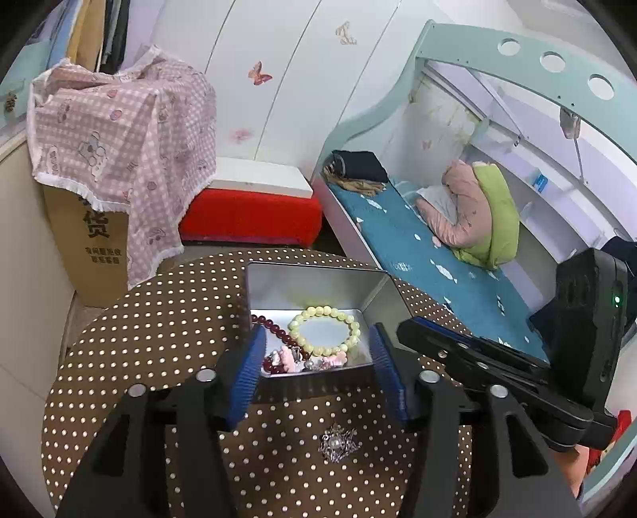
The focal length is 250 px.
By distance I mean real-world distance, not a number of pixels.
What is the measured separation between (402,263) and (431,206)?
0.663 meters

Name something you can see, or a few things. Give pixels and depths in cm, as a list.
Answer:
- tin box (319, 275): 22.2 cm

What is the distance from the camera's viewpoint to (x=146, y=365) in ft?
0.508

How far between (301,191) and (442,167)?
4.305 feet

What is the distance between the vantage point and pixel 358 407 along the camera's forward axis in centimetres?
19.9

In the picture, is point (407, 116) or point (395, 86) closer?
point (395, 86)

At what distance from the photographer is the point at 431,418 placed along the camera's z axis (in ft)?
0.178

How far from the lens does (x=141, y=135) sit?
0.395 metres

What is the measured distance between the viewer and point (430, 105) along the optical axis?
130.0 cm

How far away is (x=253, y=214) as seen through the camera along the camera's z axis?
114.3 cm

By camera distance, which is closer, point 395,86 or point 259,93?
point 259,93

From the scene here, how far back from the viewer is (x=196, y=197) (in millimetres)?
957

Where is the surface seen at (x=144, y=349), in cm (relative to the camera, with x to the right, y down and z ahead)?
(-14.9, 7.0, 16.4)

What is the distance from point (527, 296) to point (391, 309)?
1714 millimetres

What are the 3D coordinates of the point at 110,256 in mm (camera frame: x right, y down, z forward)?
(-698, -37, 604)

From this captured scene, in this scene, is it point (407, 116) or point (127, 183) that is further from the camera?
point (407, 116)

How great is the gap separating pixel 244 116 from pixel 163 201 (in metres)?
0.847

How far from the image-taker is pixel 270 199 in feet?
3.700
